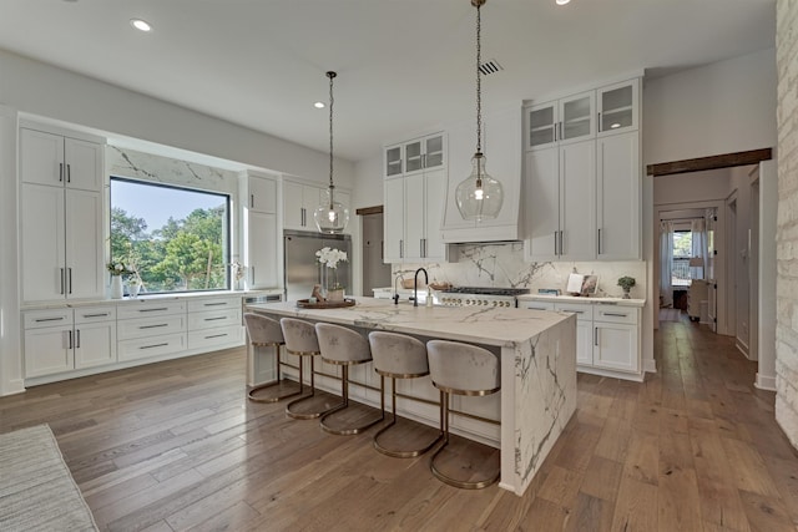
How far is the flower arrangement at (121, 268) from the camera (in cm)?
434.8
